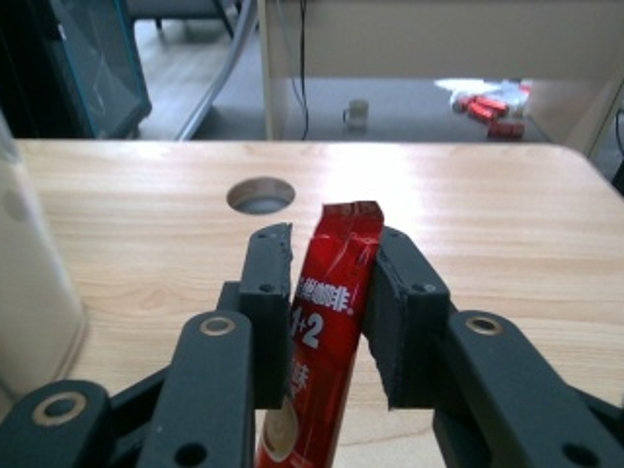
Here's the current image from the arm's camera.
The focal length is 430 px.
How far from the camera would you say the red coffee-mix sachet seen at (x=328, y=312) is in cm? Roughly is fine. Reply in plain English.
The depth is 9 centimetres.

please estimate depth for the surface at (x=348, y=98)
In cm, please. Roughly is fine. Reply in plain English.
It's about 211 centimetres away.

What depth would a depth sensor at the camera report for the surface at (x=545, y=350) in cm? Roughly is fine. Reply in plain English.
About 20 centimetres from the camera.

